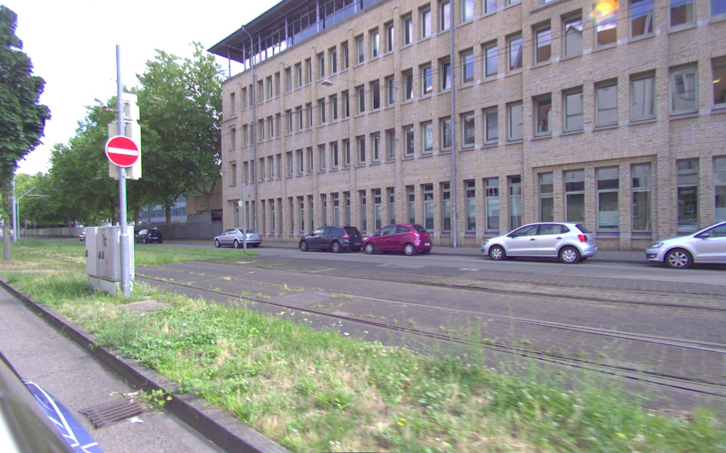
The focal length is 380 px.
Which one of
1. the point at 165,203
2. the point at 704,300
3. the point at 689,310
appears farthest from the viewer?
the point at 165,203

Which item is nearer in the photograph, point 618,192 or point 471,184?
point 618,192

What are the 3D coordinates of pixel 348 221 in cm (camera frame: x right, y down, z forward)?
(-63, -28, 2638)

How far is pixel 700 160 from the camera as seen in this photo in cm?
1423

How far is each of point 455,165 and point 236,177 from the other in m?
21.8

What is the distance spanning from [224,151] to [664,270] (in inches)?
1344

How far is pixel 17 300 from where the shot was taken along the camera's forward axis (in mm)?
8375

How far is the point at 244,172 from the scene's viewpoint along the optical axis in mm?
34458

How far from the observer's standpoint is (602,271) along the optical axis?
10.7m

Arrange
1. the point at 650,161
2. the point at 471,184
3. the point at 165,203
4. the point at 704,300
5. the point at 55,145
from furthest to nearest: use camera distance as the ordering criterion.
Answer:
1. the point at 55,145
2. the point at 165,203
3. the point at 471,184
4. the point at 650,161
5. the point at 704,300

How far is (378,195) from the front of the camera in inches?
1081

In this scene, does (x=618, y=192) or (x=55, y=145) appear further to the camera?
(x=55, y=145)

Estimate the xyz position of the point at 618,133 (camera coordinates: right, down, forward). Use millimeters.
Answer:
(10698, -3670, 15494)

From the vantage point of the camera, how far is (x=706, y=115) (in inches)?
544

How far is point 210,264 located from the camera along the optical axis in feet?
51.0

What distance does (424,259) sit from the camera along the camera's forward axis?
15.8 meters

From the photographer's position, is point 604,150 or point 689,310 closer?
point 689,310

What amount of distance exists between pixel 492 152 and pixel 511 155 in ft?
3.07

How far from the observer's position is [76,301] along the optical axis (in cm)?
731

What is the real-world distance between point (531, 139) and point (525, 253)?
6689mm

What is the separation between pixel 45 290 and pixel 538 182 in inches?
728

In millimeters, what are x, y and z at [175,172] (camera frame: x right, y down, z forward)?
(-17701, -5017, 36707)

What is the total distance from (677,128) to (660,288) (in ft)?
33.4
